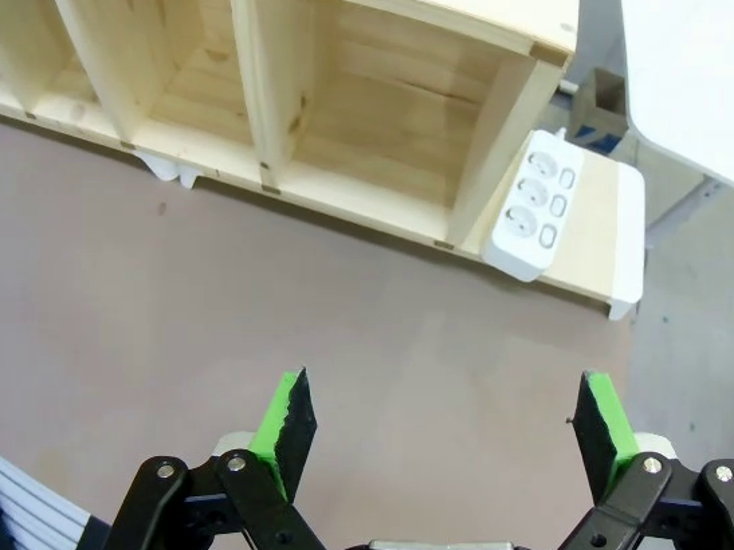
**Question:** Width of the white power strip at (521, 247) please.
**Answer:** About 7 cm

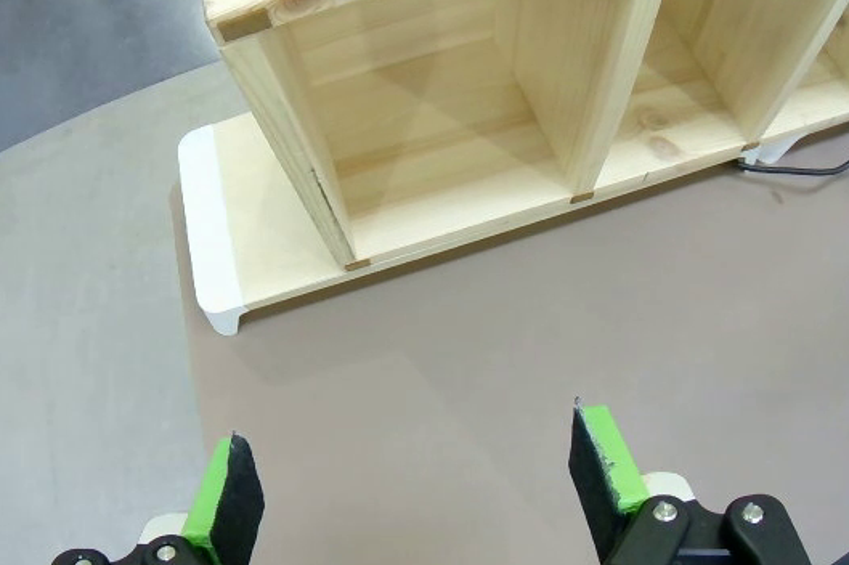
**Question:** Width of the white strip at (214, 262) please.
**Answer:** About 4 cm

